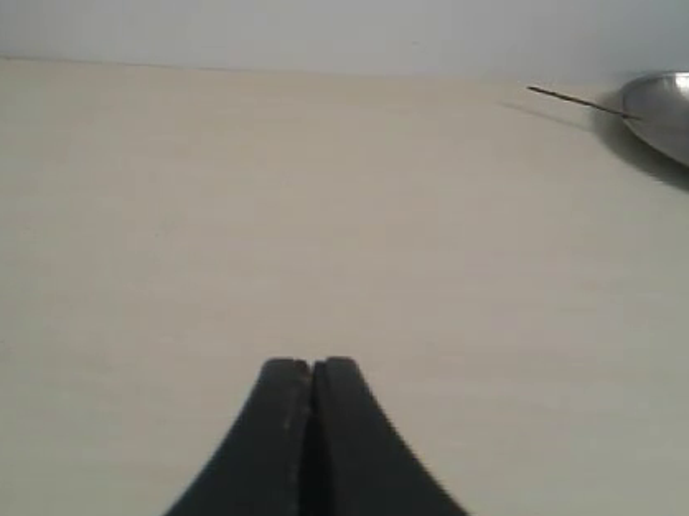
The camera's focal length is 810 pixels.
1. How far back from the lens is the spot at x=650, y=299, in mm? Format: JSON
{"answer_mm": 461}
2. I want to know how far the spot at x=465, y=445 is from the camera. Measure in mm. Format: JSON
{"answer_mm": 364}
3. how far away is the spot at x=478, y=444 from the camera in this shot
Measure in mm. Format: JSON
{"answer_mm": 366}
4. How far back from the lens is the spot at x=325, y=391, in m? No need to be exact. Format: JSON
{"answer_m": 0.11}
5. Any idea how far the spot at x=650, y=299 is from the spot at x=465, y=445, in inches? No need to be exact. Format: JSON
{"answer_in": 6}
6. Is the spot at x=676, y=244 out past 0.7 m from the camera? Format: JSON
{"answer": false}
